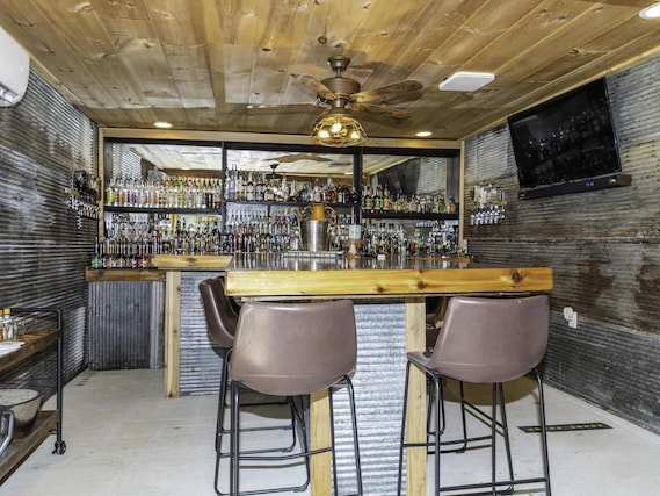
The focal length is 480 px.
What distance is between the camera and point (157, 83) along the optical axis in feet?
11.7

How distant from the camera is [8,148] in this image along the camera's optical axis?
2.97 metres

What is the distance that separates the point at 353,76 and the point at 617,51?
5.58 feet

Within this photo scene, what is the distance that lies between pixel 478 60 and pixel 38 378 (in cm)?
380

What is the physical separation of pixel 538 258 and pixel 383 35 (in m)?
2.49

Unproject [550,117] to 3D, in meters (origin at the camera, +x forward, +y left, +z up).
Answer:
(3.85, -1.76, 1.04)

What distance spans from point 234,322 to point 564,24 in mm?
2425

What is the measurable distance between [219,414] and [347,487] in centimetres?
76

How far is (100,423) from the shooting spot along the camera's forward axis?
10.0 ft

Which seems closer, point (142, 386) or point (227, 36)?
point (227, 36)

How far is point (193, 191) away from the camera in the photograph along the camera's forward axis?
5.10 m

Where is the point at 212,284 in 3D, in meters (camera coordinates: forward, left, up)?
(2.52, 0.63, -0.19)

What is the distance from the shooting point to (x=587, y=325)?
367 centimetres

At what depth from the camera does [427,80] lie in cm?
357

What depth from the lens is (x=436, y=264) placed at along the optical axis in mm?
2322

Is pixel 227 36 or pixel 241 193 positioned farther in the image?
pixel 241 193

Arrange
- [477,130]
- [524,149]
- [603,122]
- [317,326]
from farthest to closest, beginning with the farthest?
[477,130] → [524,149] → [603,122] → [317,326]

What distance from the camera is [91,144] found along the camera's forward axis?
4.64 m

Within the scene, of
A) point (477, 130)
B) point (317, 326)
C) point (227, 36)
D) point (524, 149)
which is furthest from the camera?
point (477, 130)

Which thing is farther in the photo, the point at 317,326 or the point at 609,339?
the point at 609,339

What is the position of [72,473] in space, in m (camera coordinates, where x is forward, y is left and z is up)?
(2.39, 1.32, -1.15)

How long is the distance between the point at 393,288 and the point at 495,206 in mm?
3391

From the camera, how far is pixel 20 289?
3.12 meters
